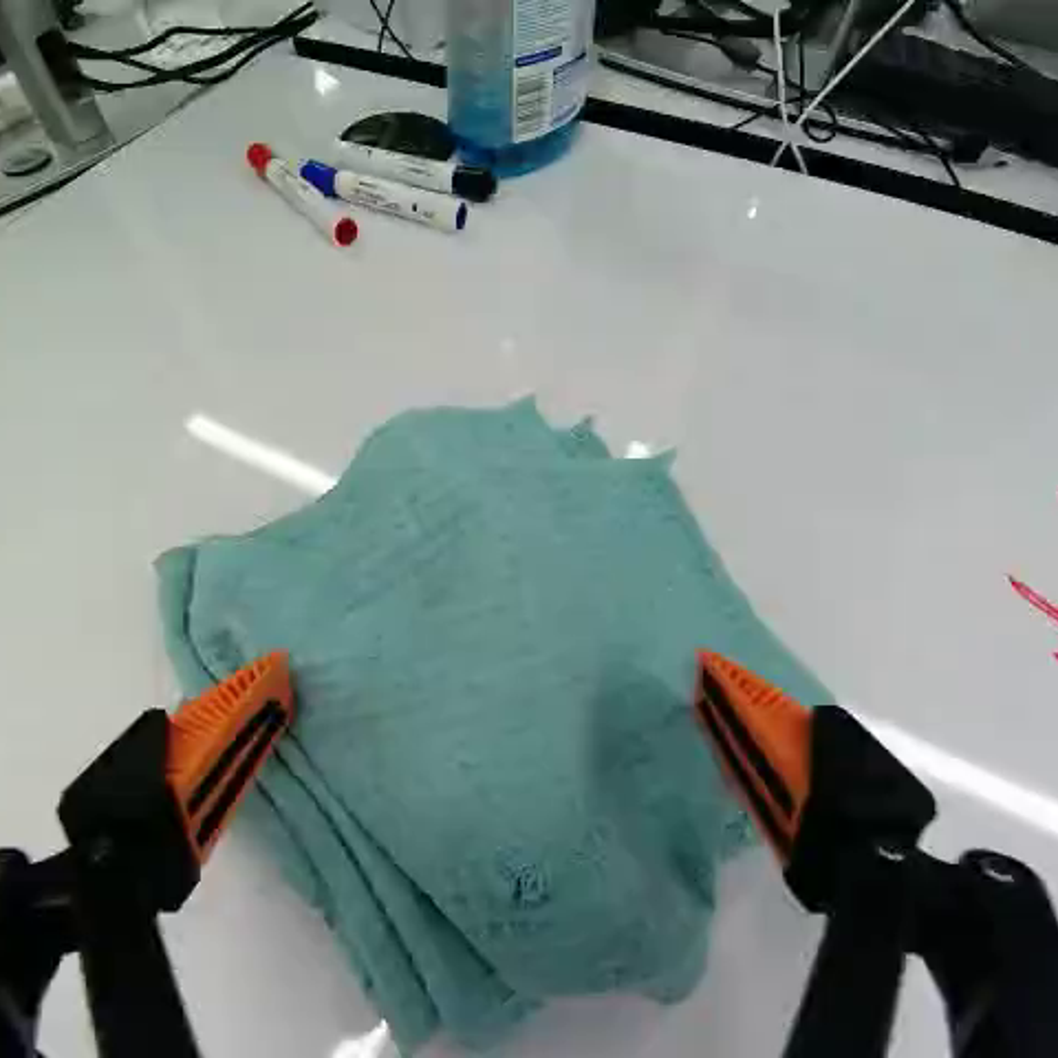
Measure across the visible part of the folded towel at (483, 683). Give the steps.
Real size ≈ 19.9 cm
Endpoints: (344, 471), (687, 992)
Size in pixels = √((687 - 344)² + (992 - 471)²) = 624 px
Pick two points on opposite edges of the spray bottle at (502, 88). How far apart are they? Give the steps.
Real size ≈ 9.5 cm
Endpoints: (448, 88), (585, 88)
Size in pixels = 585 - 448 = 137 px
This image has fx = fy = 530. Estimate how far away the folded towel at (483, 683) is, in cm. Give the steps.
Distance from the camera = focal length · real size / size in pixels = 530 · 19.9 / 624 = 16.9 cm
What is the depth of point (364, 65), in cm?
48.0
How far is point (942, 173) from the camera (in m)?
0.375
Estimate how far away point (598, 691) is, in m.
0.159
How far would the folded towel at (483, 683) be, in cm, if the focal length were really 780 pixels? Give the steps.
Distance from the camera = focal length · real size / size in pixels = 780 · 19.9 / 624 = 24.9 cm
